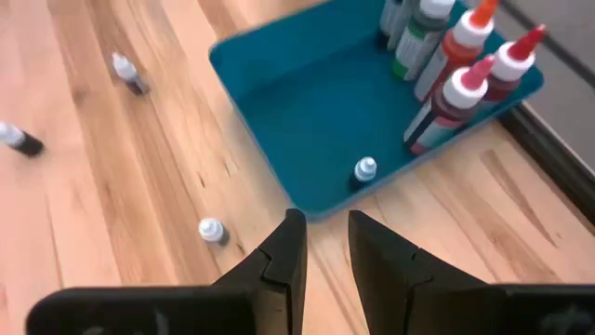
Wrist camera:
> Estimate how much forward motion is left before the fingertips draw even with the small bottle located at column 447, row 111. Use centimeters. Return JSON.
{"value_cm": 14.4}
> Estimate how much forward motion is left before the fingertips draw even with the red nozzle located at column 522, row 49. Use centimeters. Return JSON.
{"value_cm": 14.4}
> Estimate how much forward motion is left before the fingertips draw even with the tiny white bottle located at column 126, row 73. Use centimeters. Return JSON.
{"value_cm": 22.4}
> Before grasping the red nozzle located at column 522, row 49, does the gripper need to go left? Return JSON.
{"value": false}
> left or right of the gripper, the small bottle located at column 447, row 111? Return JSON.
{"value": "right"}
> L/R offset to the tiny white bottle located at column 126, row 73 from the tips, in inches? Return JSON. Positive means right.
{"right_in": -7.3}
